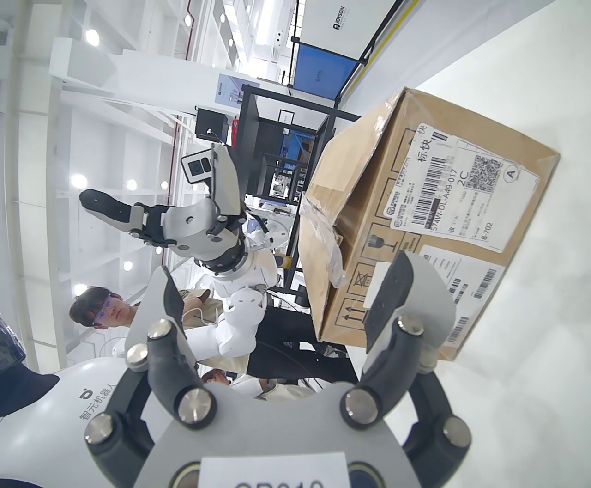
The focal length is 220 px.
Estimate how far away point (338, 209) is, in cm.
20.9
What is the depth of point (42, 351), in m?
2.967
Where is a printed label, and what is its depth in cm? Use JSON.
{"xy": [456, 190], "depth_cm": 18.7}
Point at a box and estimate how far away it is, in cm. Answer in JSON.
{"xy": [427, 177], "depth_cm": 18.4}
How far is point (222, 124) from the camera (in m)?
3.644
